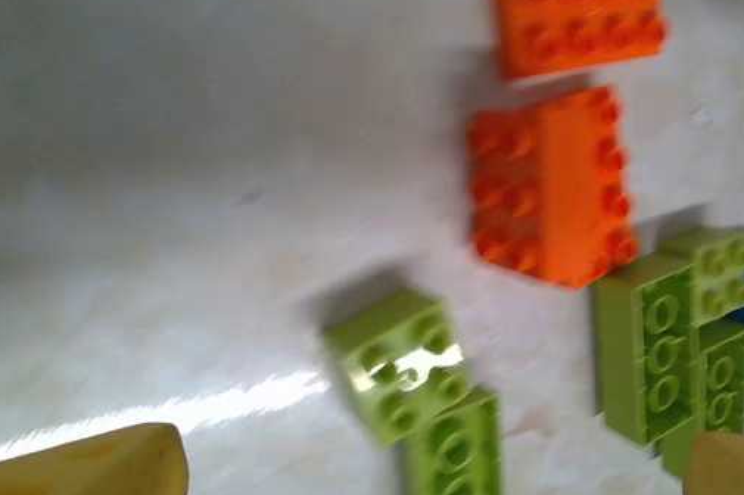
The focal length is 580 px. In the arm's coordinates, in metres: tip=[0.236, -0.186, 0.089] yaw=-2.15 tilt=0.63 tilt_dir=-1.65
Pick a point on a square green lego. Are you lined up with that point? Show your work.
Square green lego: pixel (398, 366)
Going straight down, the gripper lands at: (286, 331)
Offset right in the picture ≈ 0.021 m
Offset up in the picture ≈ -0.007 m
Picture right, in the arm's axes = (cos(yaw), sin(yaw)) = (cos(-2.15), sin(-2.15)) = (-0.547, -0.837)
Picture up, in the arm's axes = (-sin(yaw), cos(yaw)) = (0.837, -0.547)
Move = offset right × picture right + offset up × picture up = 0.021 × (-0.547, -0.837) + (-0.007) × (0.837, -0.547) = (-0.017, -0.014) m
New position = tip + move = (0.236, -0.186) + (-0.017, -0.014) = (0.219, -0.200) m
Length of the move = √((-0.017)² + (-0.014)²) = 0.022 m
Lined up (within 0.02 m)? 0.022 ≥ 0.02, so no
